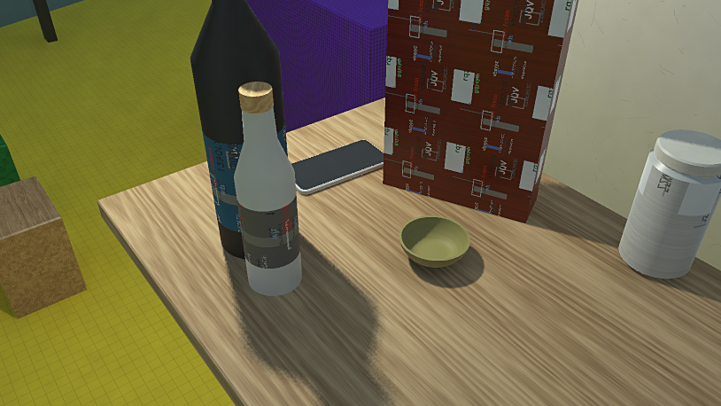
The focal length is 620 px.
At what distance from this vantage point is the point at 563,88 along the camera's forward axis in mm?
1027

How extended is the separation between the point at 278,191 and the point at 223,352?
169mm

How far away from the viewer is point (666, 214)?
0.650 meters

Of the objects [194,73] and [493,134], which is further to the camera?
[493,134]

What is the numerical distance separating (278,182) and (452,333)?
0.764ft

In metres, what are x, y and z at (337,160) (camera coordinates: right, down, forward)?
(-0.032, -0.061, 0.884)

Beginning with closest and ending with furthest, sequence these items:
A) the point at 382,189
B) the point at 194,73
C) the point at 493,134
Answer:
the point at 194,73
the point at 493,134
the point at 382,189

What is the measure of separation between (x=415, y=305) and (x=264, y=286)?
16.4cm

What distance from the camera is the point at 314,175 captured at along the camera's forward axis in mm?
853

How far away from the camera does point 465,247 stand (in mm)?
701

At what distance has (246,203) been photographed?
0.609 metres

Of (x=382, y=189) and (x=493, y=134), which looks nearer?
(x=493, y=134)

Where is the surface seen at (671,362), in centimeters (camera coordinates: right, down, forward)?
(30.2, 15.5, 60.7)

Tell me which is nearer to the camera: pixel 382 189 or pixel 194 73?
pixel 194 73

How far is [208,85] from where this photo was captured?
0.600 metres

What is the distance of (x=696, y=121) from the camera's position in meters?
0.868

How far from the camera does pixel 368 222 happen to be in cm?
78.3

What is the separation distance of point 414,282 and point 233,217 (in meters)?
0.214

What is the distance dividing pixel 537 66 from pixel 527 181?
0.472 feet

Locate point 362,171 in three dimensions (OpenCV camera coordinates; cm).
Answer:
(0.3, -4.3, 86.4)

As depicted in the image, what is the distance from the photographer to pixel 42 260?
1734 millimetres

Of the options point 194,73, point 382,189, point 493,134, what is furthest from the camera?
point 382,189

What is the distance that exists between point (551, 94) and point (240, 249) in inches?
15.21
